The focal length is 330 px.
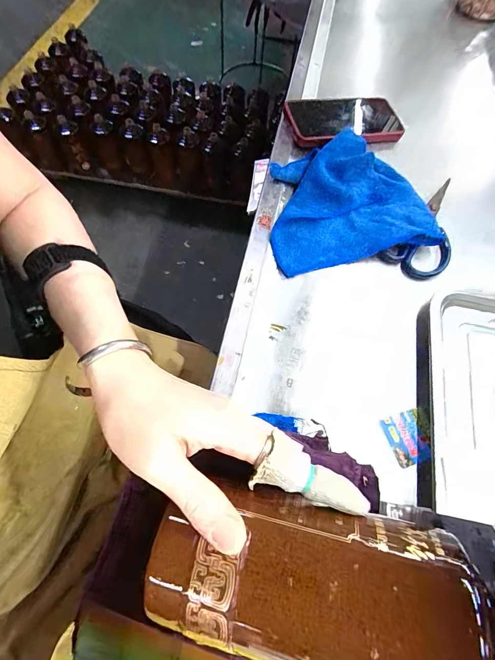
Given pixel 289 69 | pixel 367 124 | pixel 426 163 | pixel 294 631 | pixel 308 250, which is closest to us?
pixel 294 631

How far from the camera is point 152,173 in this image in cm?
117.4

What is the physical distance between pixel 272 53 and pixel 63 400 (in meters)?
1.860

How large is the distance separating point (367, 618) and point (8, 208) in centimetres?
35.6

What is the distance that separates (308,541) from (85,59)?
1.693m

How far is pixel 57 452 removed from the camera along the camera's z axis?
31.2 cm

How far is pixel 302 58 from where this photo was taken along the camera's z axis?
1.327 meters

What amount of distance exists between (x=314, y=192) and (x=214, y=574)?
15.47 inches

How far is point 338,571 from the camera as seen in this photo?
0.161 meters

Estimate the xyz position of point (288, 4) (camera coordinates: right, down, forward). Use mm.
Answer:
(132, -1049, 1032)

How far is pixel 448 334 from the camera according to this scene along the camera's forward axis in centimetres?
35.1

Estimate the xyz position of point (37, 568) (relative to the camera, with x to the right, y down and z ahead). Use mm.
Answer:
(-208, 235, 332)

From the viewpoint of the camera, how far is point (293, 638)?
155 millimetres

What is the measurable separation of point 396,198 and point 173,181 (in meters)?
0.971

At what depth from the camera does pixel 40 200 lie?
0.283 meters

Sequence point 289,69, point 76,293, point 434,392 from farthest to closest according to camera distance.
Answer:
point 289,69 > point 434,392 > point 76,293

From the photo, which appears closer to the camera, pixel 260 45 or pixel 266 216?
pixel 266 216

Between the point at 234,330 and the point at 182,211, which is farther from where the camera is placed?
the point at 182,211

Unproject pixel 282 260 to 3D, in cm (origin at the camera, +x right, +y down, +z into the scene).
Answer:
(4.0, -8.0, 37.2)

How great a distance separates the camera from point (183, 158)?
1.131 m

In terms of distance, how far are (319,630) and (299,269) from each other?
30.3 cm

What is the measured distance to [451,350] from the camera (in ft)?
1.130

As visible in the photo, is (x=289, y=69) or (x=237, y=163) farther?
(x=289, y=69)
